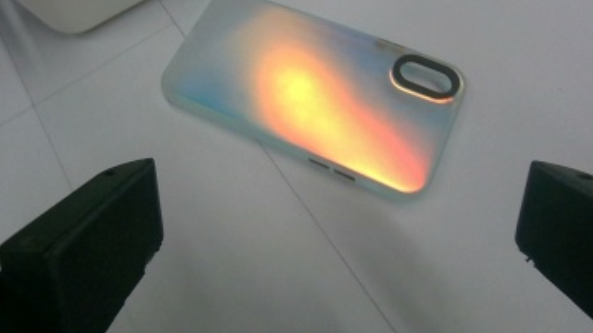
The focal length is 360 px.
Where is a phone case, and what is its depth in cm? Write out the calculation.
Pixel: (340, 97)
Opposite edges: (185, 40), (445, 140)
Span in the image = √((445 − 185)² + (140 − 40)²) = 279 px
True span ≈ 14.7 cm
Depth = focal length × true span / span in the image = 360 × 14.7 / 279 = 19.0 cm
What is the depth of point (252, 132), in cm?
18.3
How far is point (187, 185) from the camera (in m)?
0.18
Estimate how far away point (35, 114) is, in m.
0.20
